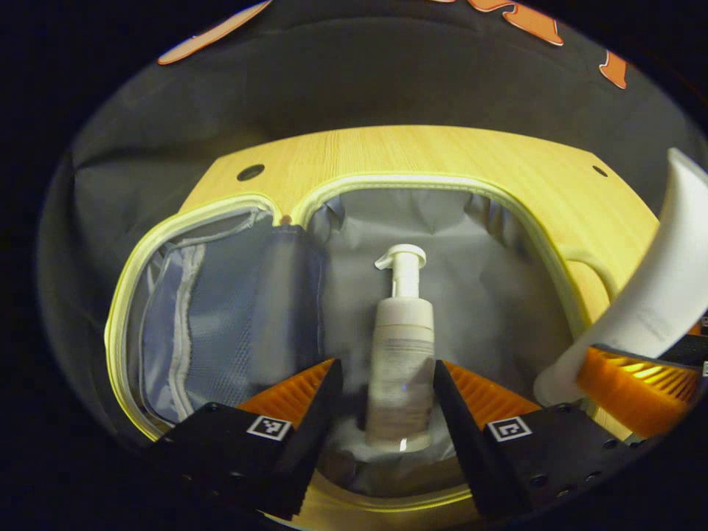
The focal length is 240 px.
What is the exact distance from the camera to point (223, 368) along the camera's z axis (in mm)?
164

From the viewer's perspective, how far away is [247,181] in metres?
0.388

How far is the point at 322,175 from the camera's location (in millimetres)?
364

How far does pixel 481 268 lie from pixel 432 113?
423mm

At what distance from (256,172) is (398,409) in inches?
18.60

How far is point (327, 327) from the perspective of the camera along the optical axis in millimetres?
197

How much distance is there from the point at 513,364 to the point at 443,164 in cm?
35.8

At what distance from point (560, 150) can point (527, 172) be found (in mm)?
272

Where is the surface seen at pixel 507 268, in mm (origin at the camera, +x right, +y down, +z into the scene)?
(150, 2, 197)

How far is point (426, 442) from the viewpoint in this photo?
0.351 ft

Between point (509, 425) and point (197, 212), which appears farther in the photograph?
point (197, 212)

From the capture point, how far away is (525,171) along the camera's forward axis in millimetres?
319

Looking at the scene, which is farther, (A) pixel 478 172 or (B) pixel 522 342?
(A) pixel 478 172

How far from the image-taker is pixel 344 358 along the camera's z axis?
0.586 feet

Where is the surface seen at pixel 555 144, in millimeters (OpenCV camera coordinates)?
(538, -398, 385)

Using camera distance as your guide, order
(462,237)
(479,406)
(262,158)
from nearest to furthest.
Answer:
(479,406) < (462,237) < (262,158)

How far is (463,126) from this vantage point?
1.373ft
